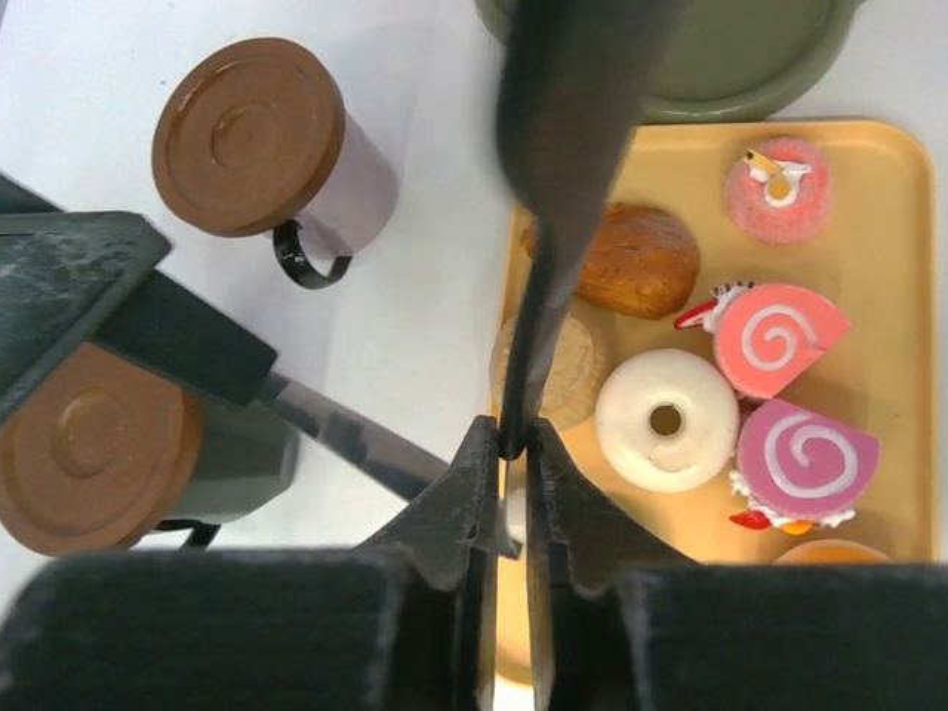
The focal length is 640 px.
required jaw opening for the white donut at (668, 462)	0.067 metres.
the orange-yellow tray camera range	0.330 metres.
